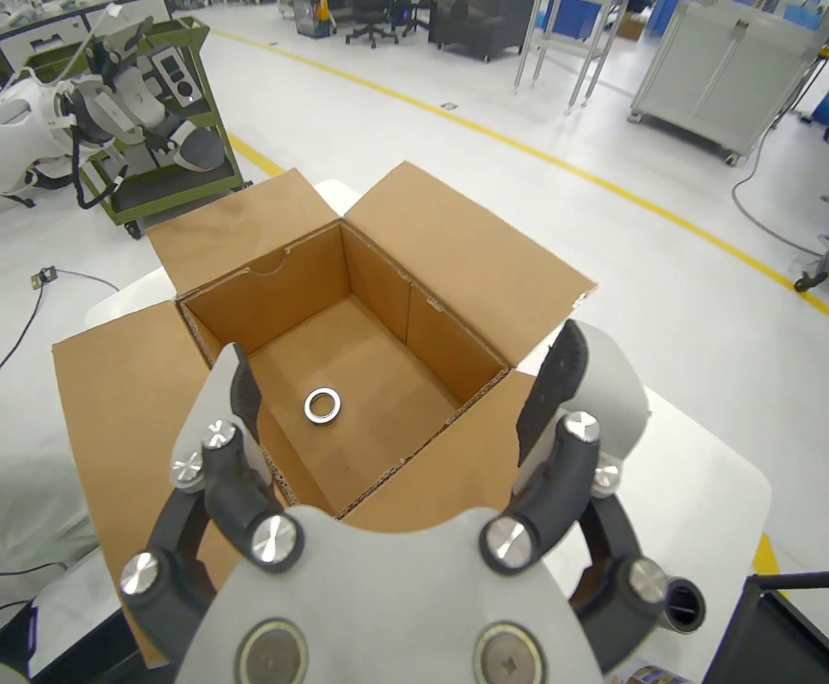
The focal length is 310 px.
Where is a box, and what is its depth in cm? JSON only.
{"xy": [410, 307], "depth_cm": 41.5}
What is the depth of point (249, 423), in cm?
9.5
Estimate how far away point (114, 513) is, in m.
0.22
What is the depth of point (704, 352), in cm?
117.7
